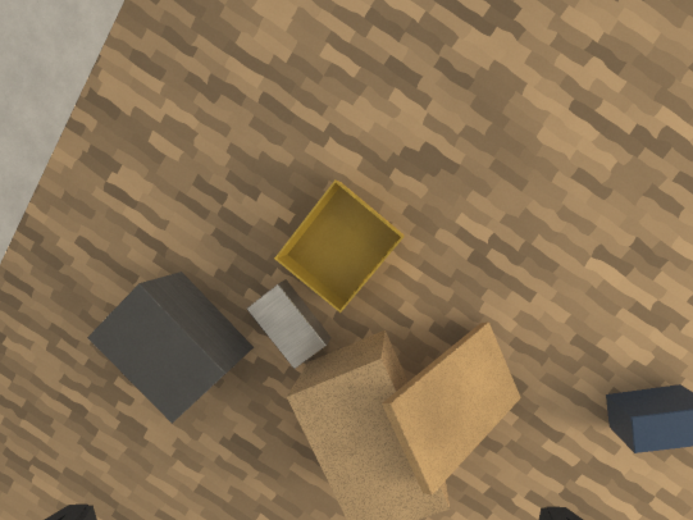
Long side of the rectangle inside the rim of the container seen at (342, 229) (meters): 0.080 m
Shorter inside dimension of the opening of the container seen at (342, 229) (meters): 0.069 m
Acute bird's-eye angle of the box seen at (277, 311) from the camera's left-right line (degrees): 52 degrees
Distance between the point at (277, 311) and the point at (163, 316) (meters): 0.094 m
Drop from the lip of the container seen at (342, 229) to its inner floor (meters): 0.038 m
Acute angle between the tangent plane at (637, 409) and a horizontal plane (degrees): 89 degrees
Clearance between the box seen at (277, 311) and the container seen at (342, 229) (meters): 0.018 m
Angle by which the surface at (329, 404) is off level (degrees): 0 degrees
